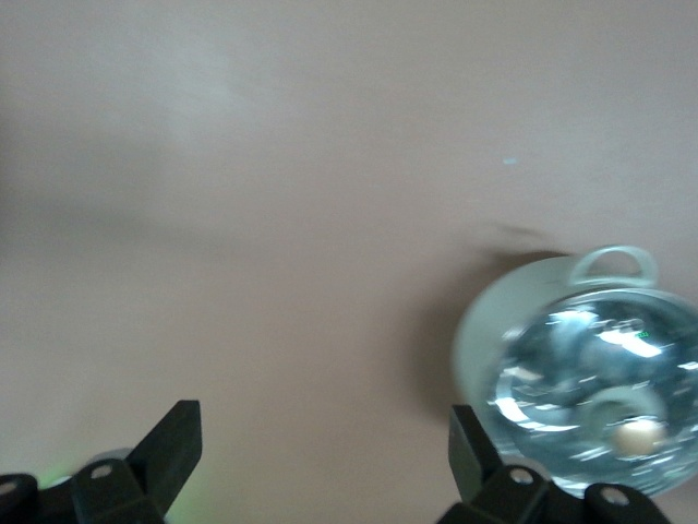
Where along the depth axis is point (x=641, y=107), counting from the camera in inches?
18.5 inches

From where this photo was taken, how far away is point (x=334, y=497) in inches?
24.3 inches

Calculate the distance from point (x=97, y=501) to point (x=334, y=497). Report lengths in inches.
23.6 inches

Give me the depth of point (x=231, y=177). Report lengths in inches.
20.3 inches

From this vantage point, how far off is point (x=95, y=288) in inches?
22.1 inches

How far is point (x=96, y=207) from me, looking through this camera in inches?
21.0 inches

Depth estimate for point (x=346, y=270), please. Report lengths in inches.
21.1 inches

